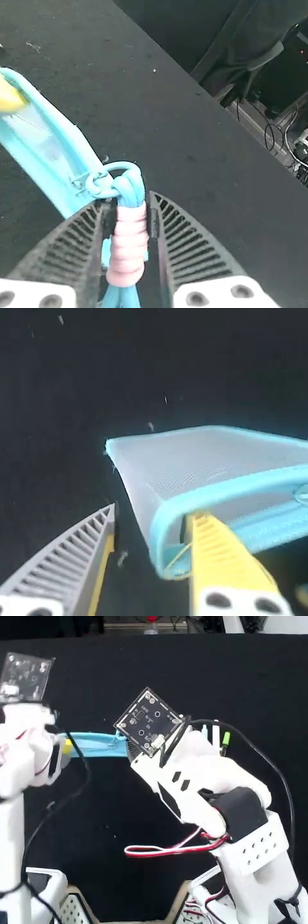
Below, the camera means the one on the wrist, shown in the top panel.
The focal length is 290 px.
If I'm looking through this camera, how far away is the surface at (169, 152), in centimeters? 40.0
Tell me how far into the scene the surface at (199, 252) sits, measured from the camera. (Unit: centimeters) 9.0
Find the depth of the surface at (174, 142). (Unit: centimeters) 41.0
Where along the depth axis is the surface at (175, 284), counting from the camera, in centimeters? 8.0
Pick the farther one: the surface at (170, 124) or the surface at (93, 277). surface at (170, 124)
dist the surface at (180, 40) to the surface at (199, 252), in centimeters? 63.7
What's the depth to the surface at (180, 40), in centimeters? 65.8
